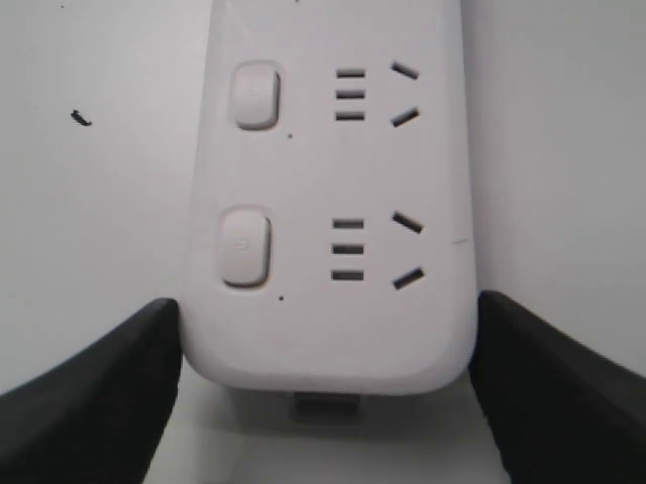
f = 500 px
Estimate the camera's range to the surface at 173,381. Measure in centimetres.

9.7 centimetres

Distance of the surface at 627,206 from the lens in centimetres?

14.6 centimetres

Depth estimate for the surface at 267,85, please. Measure in centimetres.

12.7 centimetres

For the log: distance between the surface at 566,272 and the surface at 627,206 in centimetres?

2.8 centimetres

whether the surface at 566,272 is farther from the viewer than the surface at 388,140

yes

What's the distance from my viewpoint to the surface at 154,15 in centimetres?

17.4 centimetres

